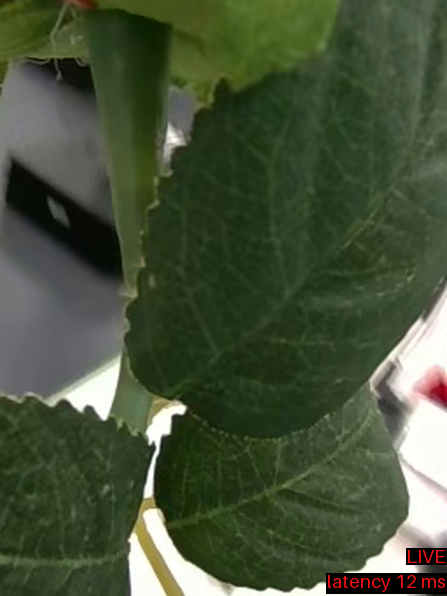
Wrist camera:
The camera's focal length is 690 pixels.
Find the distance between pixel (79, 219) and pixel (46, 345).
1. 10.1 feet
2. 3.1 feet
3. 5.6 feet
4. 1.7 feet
4.
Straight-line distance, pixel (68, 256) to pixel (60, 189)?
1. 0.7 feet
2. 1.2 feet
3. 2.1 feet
1.
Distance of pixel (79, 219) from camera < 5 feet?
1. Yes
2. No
2.
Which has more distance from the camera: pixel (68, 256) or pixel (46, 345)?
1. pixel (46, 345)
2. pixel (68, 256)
2.
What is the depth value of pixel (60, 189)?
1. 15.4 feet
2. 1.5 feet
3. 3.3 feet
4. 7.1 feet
4.
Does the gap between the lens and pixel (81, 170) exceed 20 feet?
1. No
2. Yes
1.
